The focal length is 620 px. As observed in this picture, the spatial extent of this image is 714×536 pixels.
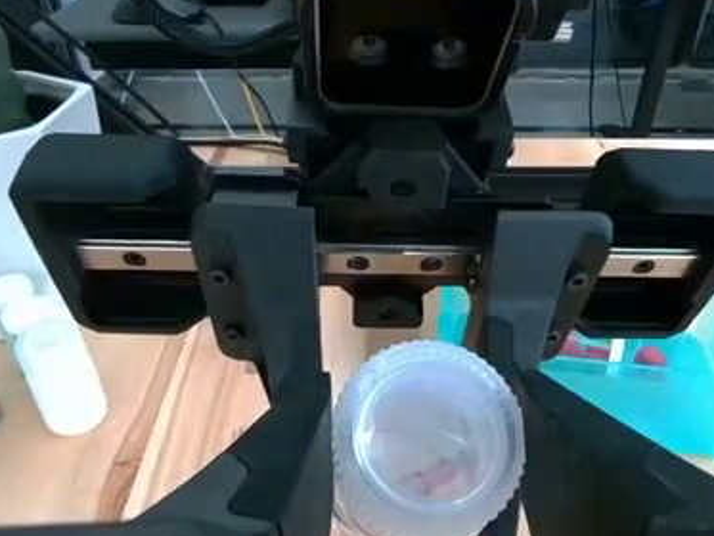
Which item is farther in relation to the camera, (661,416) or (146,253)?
(661,416)

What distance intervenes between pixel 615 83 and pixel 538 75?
0.377m

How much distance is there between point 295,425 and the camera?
8.2 centimetres

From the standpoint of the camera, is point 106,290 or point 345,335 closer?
point 106,290

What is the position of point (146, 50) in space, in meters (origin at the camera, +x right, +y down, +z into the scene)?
(-0.267, -0.275, 0.800)

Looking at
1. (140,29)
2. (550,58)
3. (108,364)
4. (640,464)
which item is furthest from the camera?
(550,58)

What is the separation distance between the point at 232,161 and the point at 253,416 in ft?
1.033

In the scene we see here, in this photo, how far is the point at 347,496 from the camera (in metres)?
0.101

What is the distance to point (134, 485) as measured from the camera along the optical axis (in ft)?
1.018

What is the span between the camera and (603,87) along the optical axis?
10.030 feet

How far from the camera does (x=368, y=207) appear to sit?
6.10 inches

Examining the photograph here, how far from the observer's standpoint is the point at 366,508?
0.327 feet

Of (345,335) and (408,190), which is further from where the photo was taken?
(345,335)

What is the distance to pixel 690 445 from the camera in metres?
0.315

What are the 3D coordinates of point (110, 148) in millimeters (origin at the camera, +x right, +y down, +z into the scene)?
(-56, -27, 143)

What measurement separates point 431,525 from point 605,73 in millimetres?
3421

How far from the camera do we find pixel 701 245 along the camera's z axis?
0.152 meters

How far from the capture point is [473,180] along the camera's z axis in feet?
0.492

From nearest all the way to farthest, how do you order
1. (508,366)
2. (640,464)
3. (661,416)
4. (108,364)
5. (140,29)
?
(640,464), (508,366), (661,416), (108,364), (140,29)

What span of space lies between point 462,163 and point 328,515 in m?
0.091

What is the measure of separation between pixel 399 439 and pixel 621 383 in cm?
23.6

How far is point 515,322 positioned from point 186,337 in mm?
305

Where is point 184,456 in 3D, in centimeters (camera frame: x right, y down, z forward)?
(-9.1, 10.0, 32.5)
